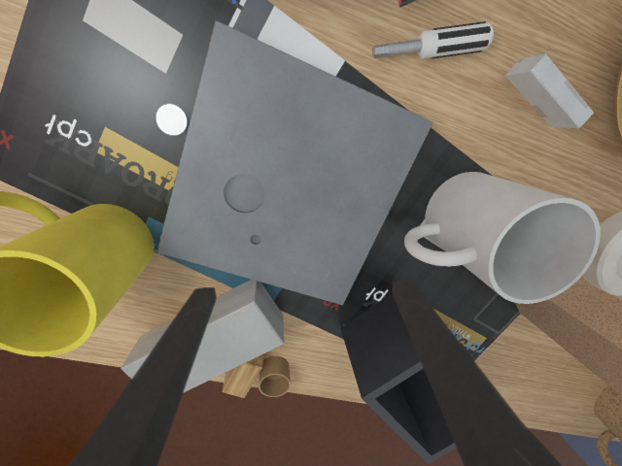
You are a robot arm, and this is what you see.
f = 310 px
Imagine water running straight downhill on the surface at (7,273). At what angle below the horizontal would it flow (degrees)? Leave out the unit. 90
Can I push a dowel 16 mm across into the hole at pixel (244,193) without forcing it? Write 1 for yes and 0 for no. 1
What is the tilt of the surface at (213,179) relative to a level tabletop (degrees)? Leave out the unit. 0
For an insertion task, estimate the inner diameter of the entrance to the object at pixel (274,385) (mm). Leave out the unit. 29
